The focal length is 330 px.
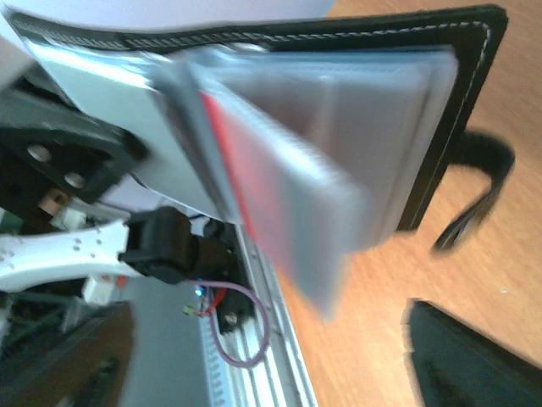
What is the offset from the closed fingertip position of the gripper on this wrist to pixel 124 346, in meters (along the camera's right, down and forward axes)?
(-0.042, 0.007, -0.002)

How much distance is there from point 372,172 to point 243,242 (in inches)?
15.54

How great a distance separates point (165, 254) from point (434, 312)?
0.349 metres

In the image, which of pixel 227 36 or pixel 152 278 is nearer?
pixel 227 36

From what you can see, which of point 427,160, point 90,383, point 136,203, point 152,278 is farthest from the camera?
point 136,203

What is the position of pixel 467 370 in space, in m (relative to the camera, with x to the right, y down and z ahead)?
(0.044, 0.038, 0.073)

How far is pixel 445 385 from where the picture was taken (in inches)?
3.23

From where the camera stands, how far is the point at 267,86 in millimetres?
86

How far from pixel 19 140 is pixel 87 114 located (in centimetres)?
4.5

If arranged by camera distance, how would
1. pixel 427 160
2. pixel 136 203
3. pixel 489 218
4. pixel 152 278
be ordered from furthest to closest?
pixel 136 203 → pixel 152 278 → pixel 489 218 → pixel 427 160

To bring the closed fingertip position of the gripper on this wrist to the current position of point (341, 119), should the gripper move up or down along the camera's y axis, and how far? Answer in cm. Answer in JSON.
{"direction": "up", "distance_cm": 5.6}

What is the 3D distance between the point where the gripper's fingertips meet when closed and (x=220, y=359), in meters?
0.401

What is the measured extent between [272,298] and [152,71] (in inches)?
14.22

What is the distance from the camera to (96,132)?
0.129 metres

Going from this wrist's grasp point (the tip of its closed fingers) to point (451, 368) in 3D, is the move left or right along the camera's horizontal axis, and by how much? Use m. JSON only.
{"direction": "right", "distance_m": 0.045}

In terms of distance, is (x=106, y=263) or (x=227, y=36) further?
(x=106, y=263)

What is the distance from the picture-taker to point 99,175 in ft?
0.527

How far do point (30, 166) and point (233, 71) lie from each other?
0.507ft

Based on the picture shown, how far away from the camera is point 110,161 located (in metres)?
0.148

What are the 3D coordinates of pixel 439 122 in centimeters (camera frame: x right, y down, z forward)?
(4.8, -2.2, 9.2)

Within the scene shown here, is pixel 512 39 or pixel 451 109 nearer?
pixel 451 109

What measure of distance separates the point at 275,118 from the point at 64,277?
445 mm

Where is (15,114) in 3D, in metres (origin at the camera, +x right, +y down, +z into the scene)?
(-0.108, -0.037, 0.141)

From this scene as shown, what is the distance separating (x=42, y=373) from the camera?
0.064 m

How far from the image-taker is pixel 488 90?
0.288 metres

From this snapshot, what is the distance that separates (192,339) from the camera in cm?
51.9

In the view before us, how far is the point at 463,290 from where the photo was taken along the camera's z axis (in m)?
0.255
